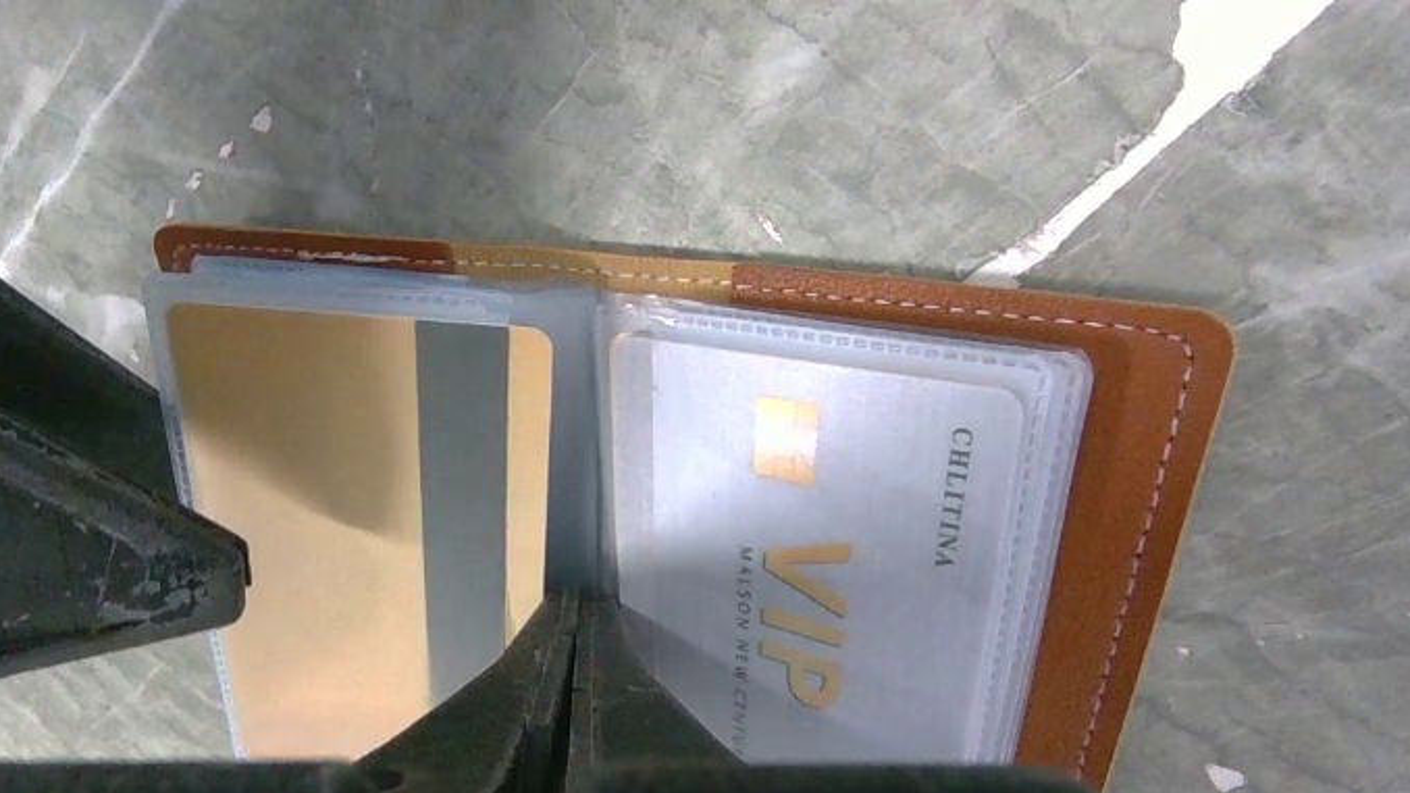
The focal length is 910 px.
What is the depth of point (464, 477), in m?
0.132
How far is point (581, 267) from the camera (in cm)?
13.2
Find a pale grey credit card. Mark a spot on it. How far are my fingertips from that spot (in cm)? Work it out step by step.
Where the fingertips would meet: pixel (580, 609), depth: about 14.9 cm
Pale grey credit card: pixel (816, 479), depth: about 11.4 cm
Ahead = object depth - fingertip depth = 11.4 - 14.9 = -3.5 cm
Right of the fingertips: about 3.1 cm
Down from the fingertips: about -2.1 cm
Distance = sqrt(ahead^2 + right^2 + down^2) = sqrt((-3.5)^2 + 3.1^2 + (-2.1)^2) = 5.1 cm
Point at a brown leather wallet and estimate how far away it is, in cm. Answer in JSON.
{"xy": [1159, 348], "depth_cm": 10.1}
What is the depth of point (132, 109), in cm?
16.0
